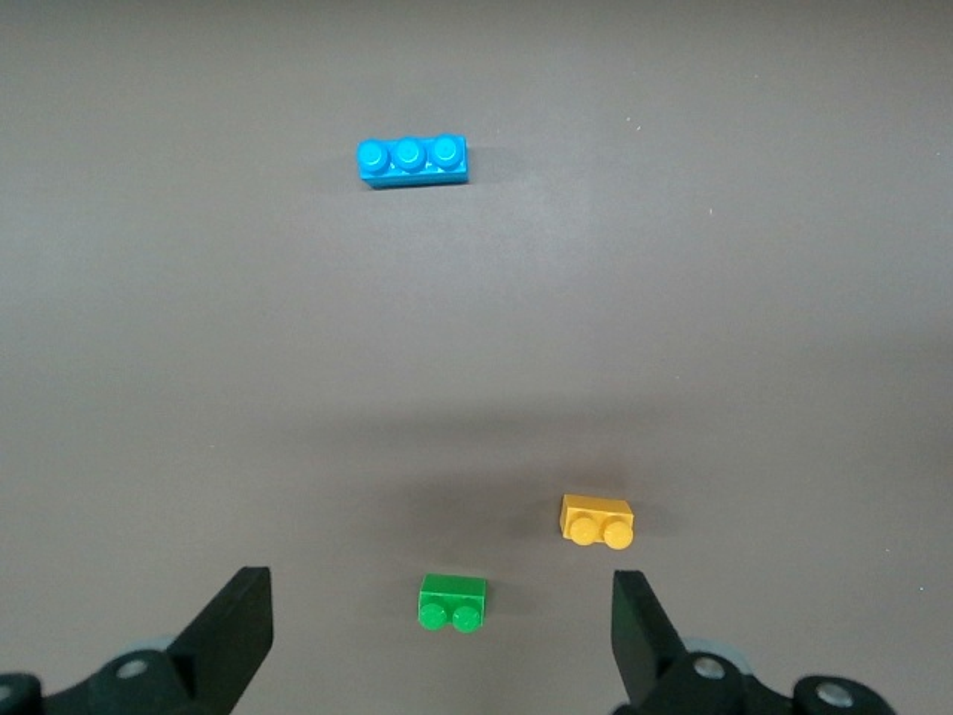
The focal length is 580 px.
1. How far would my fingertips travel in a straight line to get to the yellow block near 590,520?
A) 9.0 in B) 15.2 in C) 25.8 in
B
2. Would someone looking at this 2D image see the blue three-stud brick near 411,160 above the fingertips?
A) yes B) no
A
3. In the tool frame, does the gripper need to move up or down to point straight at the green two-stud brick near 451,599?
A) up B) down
B
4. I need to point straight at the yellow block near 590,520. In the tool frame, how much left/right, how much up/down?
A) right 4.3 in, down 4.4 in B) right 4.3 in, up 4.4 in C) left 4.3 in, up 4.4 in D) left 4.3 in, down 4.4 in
A
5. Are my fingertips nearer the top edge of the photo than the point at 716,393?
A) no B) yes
A
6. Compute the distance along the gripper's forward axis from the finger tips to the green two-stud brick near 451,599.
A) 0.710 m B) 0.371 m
B
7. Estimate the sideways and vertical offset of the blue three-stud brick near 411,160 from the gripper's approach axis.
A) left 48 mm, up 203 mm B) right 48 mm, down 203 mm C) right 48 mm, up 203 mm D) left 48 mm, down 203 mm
A
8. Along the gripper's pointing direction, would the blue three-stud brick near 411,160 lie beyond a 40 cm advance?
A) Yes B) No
B
